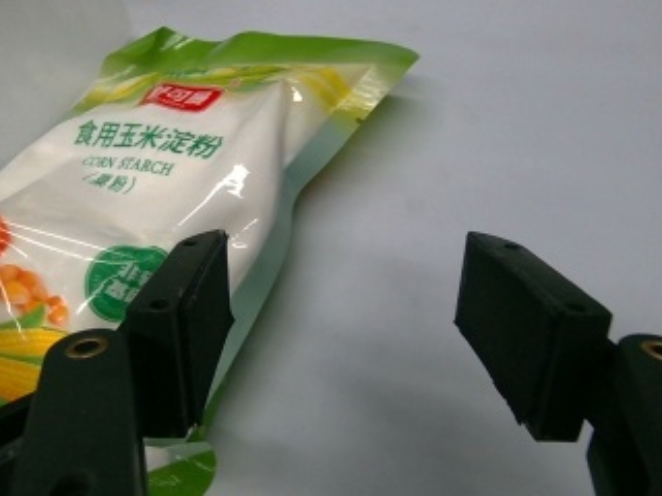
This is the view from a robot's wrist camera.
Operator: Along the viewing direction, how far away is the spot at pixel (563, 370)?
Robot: About 71 millimetres.
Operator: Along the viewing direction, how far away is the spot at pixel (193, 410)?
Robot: About 72 millimetres.
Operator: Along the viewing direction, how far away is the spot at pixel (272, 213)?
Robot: About 139 millimetres.
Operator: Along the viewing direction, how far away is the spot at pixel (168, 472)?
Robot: About 95 millimetres.
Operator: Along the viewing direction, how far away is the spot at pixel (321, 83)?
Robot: About 157 millimetres.
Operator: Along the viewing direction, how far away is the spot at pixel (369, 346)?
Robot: About 143 millimetres.
